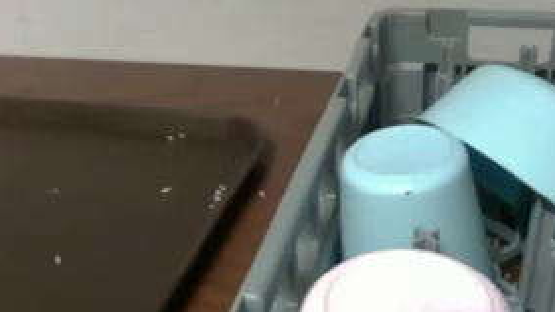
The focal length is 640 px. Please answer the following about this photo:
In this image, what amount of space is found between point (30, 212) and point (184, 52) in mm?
266

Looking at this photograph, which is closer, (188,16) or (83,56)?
(188,16)

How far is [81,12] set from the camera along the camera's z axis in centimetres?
67.2

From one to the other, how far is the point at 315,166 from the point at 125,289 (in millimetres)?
151

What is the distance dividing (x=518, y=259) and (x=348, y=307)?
0.721 ft

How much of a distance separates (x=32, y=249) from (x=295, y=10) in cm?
32.3

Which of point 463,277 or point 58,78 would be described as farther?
point 58,78

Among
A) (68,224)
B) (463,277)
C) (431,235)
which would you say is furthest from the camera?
(68,224)

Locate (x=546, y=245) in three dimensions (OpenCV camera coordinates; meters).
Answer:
(0.120, 0.040, 0.275)

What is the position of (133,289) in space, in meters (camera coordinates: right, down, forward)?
(-0.080, 0.075, 0.372)

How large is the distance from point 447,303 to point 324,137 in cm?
15.5

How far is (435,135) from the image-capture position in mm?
286

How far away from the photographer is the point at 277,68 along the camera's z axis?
2.108ft

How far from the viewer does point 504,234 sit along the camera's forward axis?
369 mm

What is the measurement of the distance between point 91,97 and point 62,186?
157 mm

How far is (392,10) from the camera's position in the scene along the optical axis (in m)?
0.471

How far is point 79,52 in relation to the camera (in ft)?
2.285

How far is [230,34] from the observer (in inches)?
25.11

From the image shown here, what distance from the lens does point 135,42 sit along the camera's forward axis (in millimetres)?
673

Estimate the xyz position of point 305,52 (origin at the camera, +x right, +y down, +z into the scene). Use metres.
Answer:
(0.028, -0.101, 0.625)

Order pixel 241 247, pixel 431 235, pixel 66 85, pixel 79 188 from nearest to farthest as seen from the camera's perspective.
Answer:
pixel 431 235 → pixel 241 247 → pixel 79 188 → pixel 66 85

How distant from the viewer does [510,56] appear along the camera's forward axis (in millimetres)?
492

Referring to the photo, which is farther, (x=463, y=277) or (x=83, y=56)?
(x=83, y=56)
